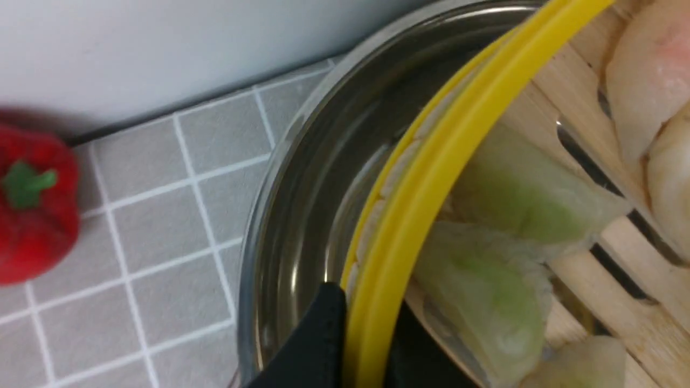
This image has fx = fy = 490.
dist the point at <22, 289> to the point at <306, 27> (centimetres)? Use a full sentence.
The distance of the point at <22, 289> from the point at <306, 27> is about 19.4 centimetres.
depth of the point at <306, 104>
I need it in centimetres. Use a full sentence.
Along the camera's viewing axis, the point at <306, 104> is 20.8 centimetres out.
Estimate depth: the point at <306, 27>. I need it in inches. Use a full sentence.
The point at <306, 27> sits 9.9 inches from the camera.
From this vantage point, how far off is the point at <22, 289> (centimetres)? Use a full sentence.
Measured from the camera, the point at <22, 289> is 24.3 centimetres away.
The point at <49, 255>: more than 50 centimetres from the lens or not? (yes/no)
No.
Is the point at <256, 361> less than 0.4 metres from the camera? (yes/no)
Yes.
